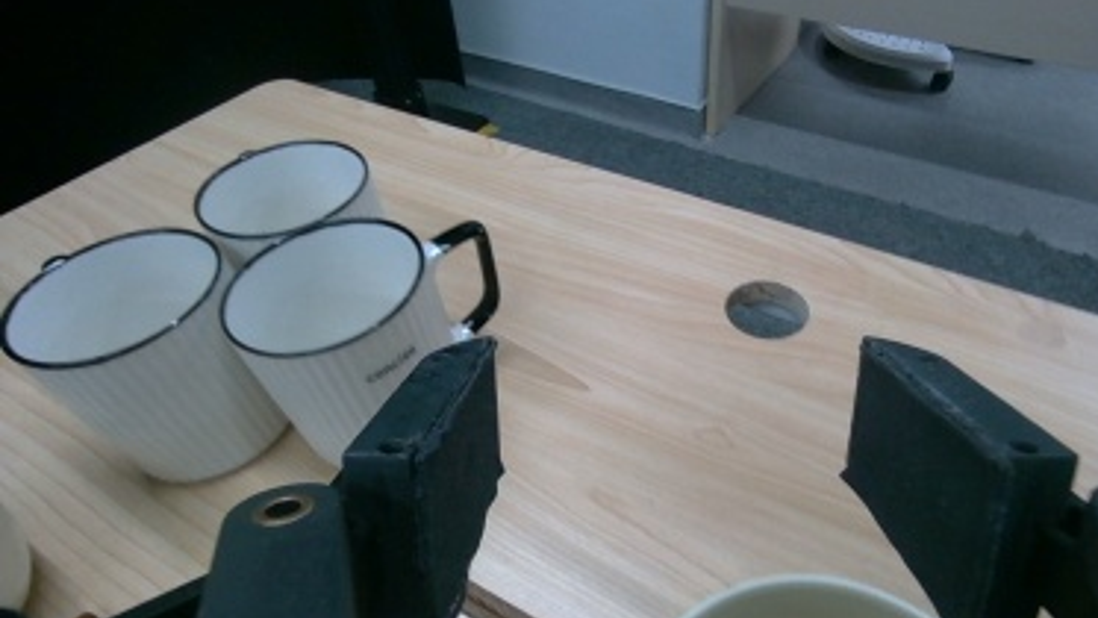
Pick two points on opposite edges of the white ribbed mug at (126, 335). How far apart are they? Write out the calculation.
Actual size ≈ 12.0 cm
Edge pixels: (94, 244), (179, 482)
Size in the image = √((179 − 94)² + (482 − 244)²) = 253 px
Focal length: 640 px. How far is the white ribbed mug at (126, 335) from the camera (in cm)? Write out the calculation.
Distance = focal length × actual size ÷ size in the image = 640 × 12.0 ÷ 253 = 30.4 cm
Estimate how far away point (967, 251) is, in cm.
130.3
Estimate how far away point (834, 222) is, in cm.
138.9
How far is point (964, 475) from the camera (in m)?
0.074
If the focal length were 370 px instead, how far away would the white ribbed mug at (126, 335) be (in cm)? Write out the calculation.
Distance = focal length × actual size ÷ size in the image = 370 × 12.0 ÷ 253 = 17.5 cm
